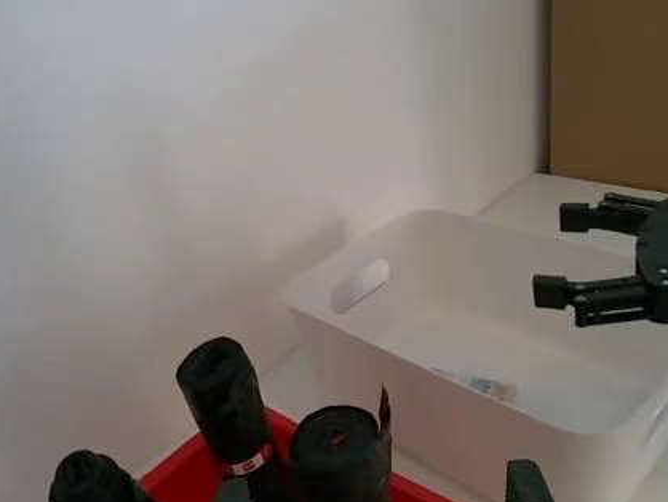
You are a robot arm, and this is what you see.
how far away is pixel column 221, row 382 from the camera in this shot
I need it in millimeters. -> It's about 365 millimeters away.
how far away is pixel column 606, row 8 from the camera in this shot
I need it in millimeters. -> It's about 784 millimeters away.
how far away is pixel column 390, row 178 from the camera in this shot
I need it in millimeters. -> It's about 705 millimeters away.
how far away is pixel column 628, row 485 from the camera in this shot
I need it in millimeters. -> It's about 400 millimeters away.
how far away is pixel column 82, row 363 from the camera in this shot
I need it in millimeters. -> It's about 482 millimeters away.
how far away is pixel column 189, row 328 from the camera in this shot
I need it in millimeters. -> It's about 549 millimeters away.
